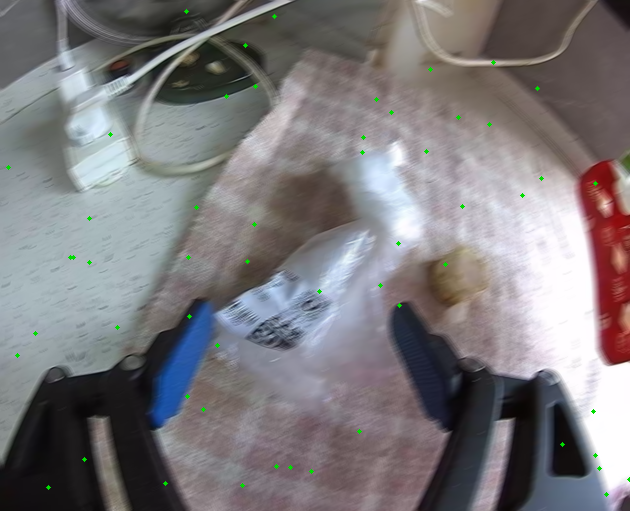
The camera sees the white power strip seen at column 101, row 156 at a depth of 16.8 centimetres.
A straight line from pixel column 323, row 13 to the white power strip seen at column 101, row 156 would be 32.5 centimetres long.
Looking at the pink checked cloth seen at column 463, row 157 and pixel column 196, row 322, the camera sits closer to pixel column 196, row 322.
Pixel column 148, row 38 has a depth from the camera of 24.8 centimetres.
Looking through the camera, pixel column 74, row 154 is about 15.7 centimetres away.
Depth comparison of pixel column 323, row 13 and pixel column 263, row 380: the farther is pixel column 323, row 13.
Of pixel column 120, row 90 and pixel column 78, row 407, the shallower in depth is pixel column 78, row 407.
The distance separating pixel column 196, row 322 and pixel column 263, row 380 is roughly 6.1 centimetres.
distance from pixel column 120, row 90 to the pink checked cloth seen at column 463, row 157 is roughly 31.5 centimetres
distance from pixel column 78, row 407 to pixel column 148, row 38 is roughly 39.8 centimetres
